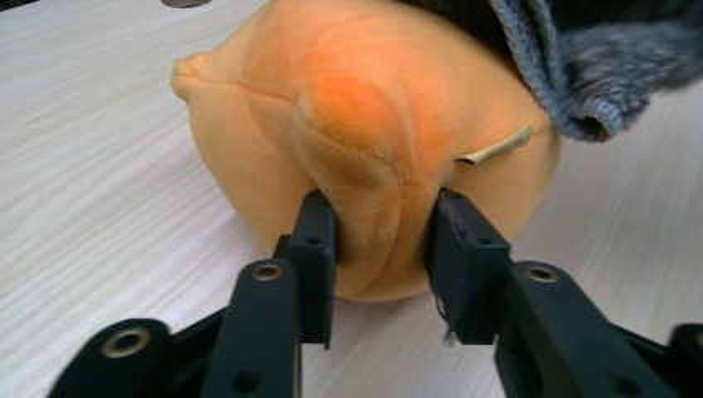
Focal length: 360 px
the small tan label at (498, 148) distance from viewpoint: 0.09 metres
Euclidean the surface at (252, 223)–the small tan label at (498, 148): 0.08 metres
camera range to the surface at (567, 174): 0.21 metres
farthest of the surface at (378, 58) and the surface at (581, 196): The surface at (581, 196)
nearest to cam (the surface at (183, 364)|the surface at (252, 223)): The surface at (183, 364)
the surface at (456, 98) distance to camera: 0.10 metres
the surface at (237, 166) z-depth: 0.11 metres
Euclidean the surface at (183, 364)–the surface at (378, 58): 0.09 metres
